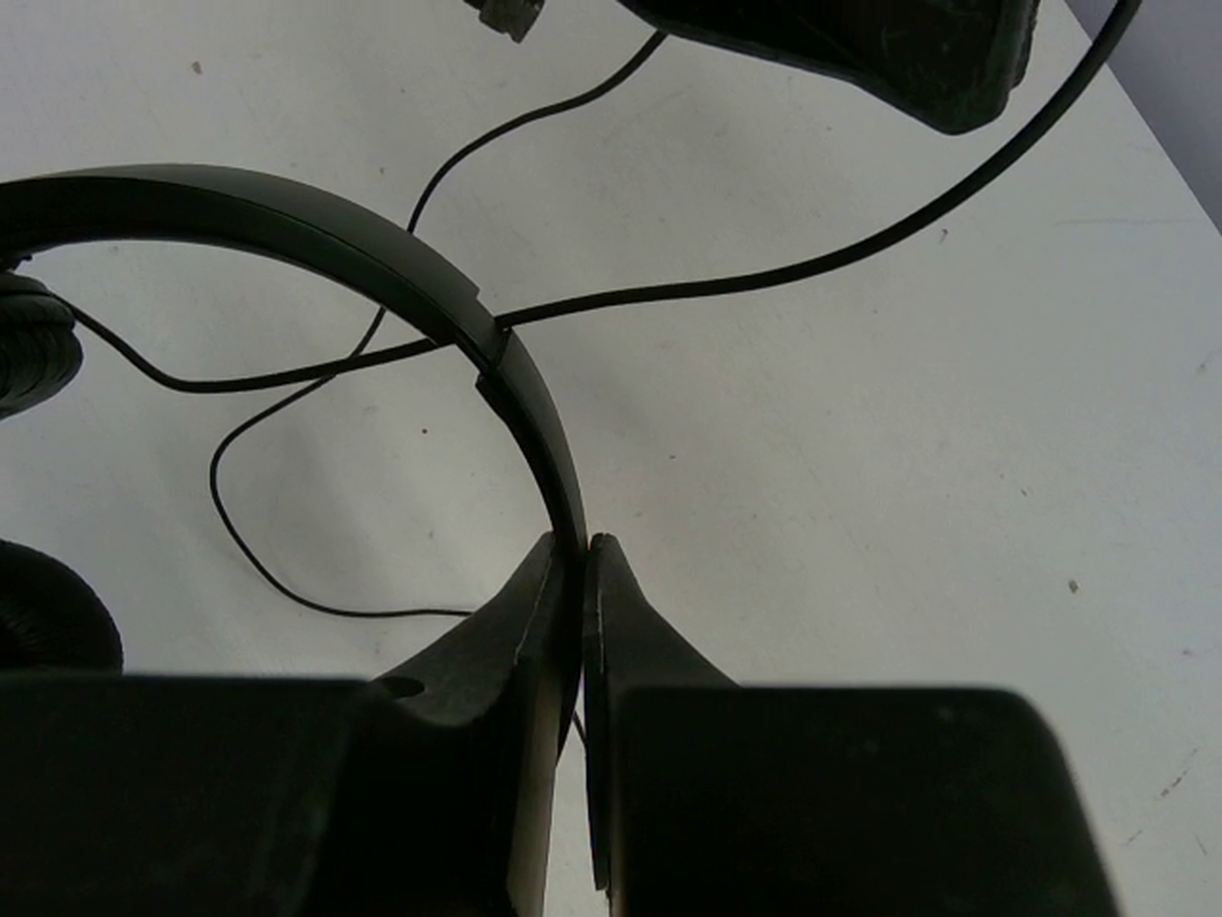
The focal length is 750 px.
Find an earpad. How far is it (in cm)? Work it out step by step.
Pixel: (41, 348)
Edges: (41, 285), (41, 400)
Apparent span = 400 - 285 = 115 px
Actual span ≈ 2.0 cm
Depth = focal length · actual span / apparent span = 750 · 2.0 / 115 = 13.0 cm
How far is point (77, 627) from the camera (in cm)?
17.3
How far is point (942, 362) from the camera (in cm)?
41.0
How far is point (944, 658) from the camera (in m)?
0.38
